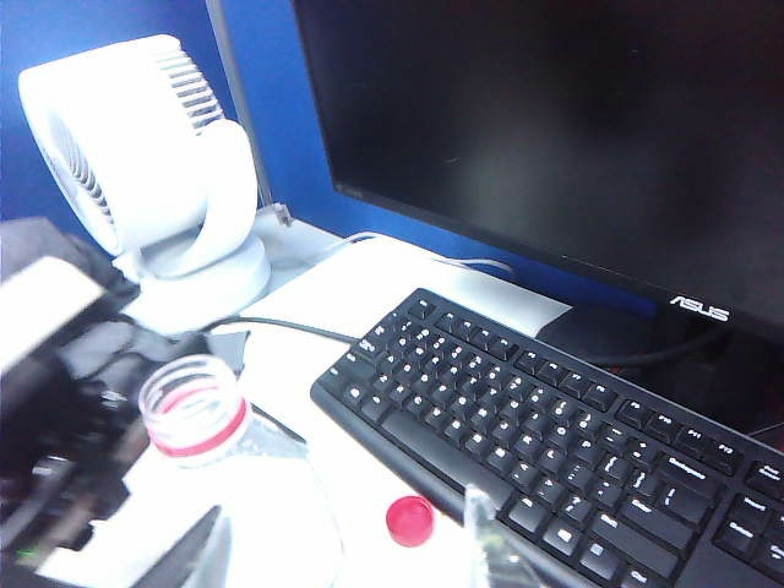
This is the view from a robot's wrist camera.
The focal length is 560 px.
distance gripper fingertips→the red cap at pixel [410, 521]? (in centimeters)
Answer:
30.0 centimeters
